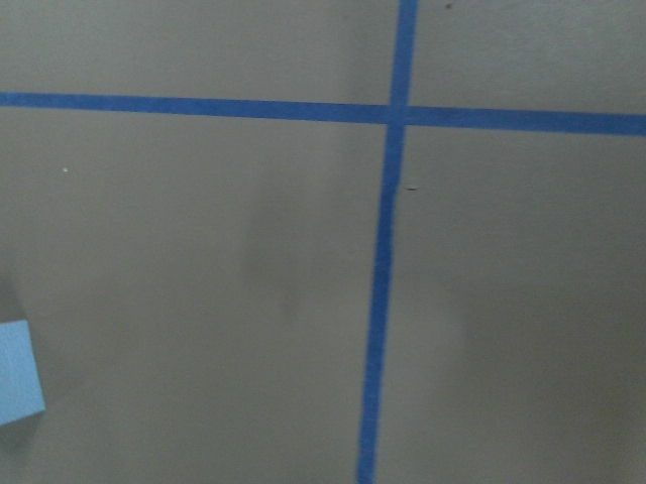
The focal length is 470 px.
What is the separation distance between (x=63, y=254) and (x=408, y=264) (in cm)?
22.6

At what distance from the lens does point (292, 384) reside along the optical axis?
10.36 inches

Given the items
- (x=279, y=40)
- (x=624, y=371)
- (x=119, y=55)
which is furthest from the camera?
(x=119, y=55)

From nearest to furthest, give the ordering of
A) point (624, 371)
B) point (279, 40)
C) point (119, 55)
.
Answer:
point (624, 371) < point (279, 40) < point (119, 55)

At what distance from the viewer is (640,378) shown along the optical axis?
216mm

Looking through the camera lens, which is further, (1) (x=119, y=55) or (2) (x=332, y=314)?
(1) (x=119, y=55)

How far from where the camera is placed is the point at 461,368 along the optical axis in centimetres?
23.8

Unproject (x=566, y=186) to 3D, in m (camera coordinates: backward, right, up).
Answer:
(-0.226, 0.118, 0.026)

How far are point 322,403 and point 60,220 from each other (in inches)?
8.25

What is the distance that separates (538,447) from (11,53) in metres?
0.409

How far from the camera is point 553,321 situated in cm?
22.7

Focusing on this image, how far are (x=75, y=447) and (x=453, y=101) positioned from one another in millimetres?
316

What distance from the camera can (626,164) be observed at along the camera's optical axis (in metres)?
0.219

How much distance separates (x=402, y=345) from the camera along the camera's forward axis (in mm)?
247

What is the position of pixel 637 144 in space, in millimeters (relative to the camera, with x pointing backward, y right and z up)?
(-218, 148, 45)

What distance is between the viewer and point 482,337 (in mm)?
235

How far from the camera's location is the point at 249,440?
0.270 meters

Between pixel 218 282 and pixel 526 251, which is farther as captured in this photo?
pixel 218 282

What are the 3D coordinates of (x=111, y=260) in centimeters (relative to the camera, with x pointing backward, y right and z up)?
(-29.8, -13.5, -1.3)

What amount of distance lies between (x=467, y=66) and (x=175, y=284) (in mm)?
207

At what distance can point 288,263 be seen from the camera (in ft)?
0.870

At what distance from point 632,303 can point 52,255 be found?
33.9cm

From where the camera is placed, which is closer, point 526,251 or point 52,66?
point 526,251
